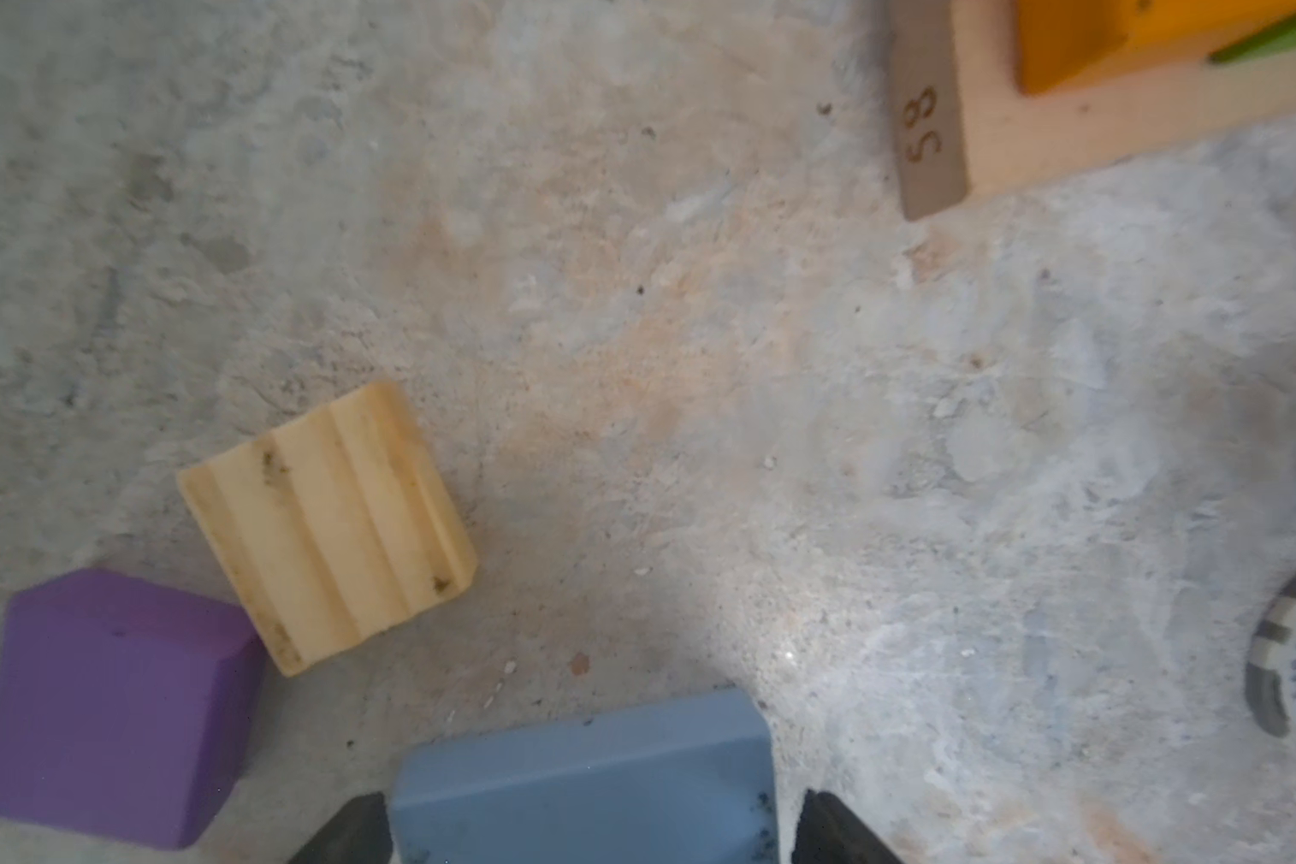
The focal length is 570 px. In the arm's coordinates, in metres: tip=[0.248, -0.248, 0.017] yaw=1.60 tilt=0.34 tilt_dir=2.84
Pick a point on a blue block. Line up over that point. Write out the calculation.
Blue block: at (582, 819)
Spot straight below the gripper: (587, 827)
Error right in the image ≈ -0.002 m
Error up in the image ≈ 0.004 m
Image right, in the arm's axes = (cos(yaw), sin(yaw)) = (cos(1.60), sin(1.60)) = (-0.029, 1.000)
Image up, in the arm's axes = (-sin(yaw), cos(yaw)) = (-1.000, -0.029)
Move = error right × image right + error up × image up = -0.002 × (-0.029, 1.000) + 0.004 × (-1.000, -0.029) = (-0.004, -0.002) m
Goal = tip + move = (0.248, -0.248) + (-0.004, -0.002) = (0.244, -0.250) m
Length of the move = √((-0.004)² + (-0.002)²) = 0.004 m
Lined up to begin with (within 0.02 m)? 0.004 < 0.02, so yes
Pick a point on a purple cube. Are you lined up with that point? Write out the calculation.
Purple cube: at (111, 703)
Spot straight below the gripper: (587, 827)
Error right in the image ≈ -0.066 m
Error up in the image ≈ 0.026 m
Image right, in the arm's axes = (cos(yaw), sin(yaw)) = (cos(1.60), sin(1.60)) = (-0.029, 1.000)
Image up, in the arm's axes = (-sin(yaw), cos(yaw)) = (-1.000, -0.029)
Move = error right × image right + error up × image up = -0.066 × (-0.029, 1.000) + 0.026 × (-1.000, -0.029) = (-0.024, -0.067) m
Goal = tip + move = (0.248, -0.248) + (-0.024, -0.067) = (0.224, -0.315) m
Length of the move = √((-0.024)² + (-0.067)²) = 0.071 m
Lined up (within 0.02 m)? 0.071 ≥ 0.02, so no
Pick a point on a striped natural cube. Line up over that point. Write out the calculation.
Striped natural cube: at (325, 526)
Spot straight below the gripper: (587, 827)
Error right in the image ≈ -0.037 m
Error up in the image ≈ 0.048 m
Image right, in the arm's axes = (cos(yaw), sin(yaw)) = (cos(1.60), sin(1.60)) = (-0.029, 1.000)
Image up, in the arm's axes = (-sin(yaw), cos(yaw)) = (-1.000, -0.029)
Move = error right × image right + error up × image up = -0.037 × (-0.029, 1.000) + 0.048 × (-1.000, -0.029) = (-0.047, -0.038) m
Goal = tip + move = (0.248, -0.248) + (-0.047, -0.038) = (0.201, -0.286) m
Length of the move = √((-0.047)² + (-0.038)²) = 0.060 m
Lined up to begin with (within 0.02 m)? 0.060 ≥ 0.02, so no
